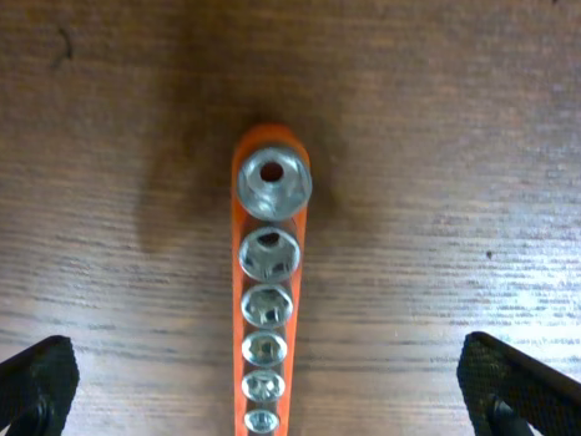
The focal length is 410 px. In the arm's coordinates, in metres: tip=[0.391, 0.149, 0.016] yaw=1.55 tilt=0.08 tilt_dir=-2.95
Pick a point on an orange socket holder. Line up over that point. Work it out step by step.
Orange socket holder: pixel (264, 136)
Spot straight below the gripper: (266, 338)
Offset right in the image ≈ -0.001 m
Offset up in the image ≈ 0.049 m
Image right, in the arm's axes = (cos(yaw), sin(yaw)) = (cos(1.55), sin(1.55)) = (0.021, 1.000)
Image up, in the arm's axes = (-sin(yaw), cos(yaw)) = (-1.000, 0.021)
Move = offset right × image right + offset up × image up = -0.001 × (0.021, 1.000) + 0.049 × (-1.000, 0.021) = (-0.049, 0.000) m
Target = tip + move = (0.391, 0.149) + (-0.049, 0.000) = (0.342, 0.149) m
Length of the move = √((-0.049)² + 0.000²) = 0.049 m
Lined up before the move (within 0.02 m)? 0.049 ≥ 0.02, so no
